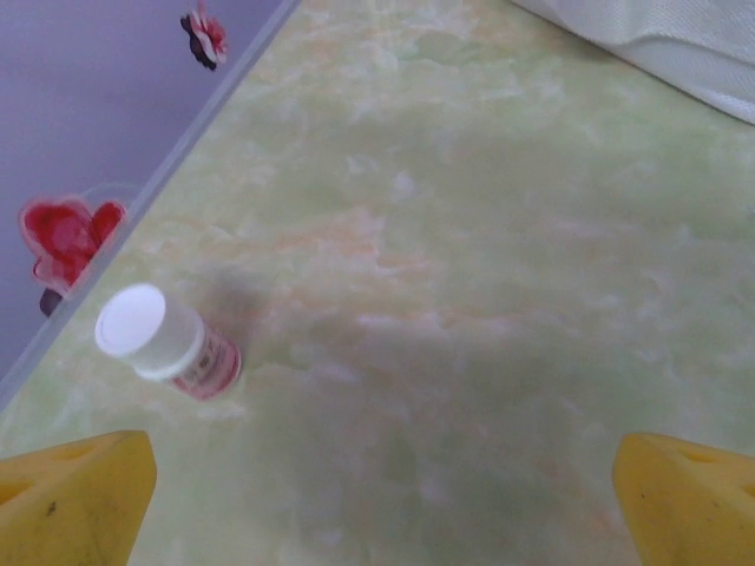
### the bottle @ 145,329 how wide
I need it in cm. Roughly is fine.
roughly 3 centimetres

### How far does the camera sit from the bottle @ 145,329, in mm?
The camera is 146 millimetres from the bottle @ 145,329.

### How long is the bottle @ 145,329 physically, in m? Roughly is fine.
That's around 0.06 metres.

